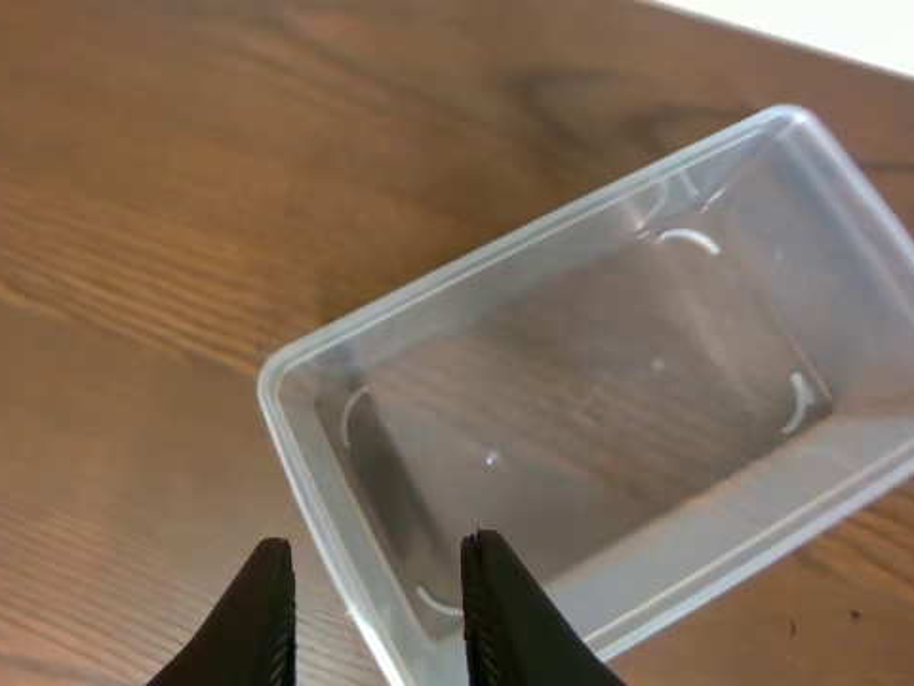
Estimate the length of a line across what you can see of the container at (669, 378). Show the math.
Actual span: about 18.7 cm
Opposite edges: (536, 222), (723, 591)
Span in the image = sqrt((723 - 536)^2 + (591 - 222)^2) = 414 px
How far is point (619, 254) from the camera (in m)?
0.405
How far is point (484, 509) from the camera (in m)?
0.369
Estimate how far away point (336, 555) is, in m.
0.273
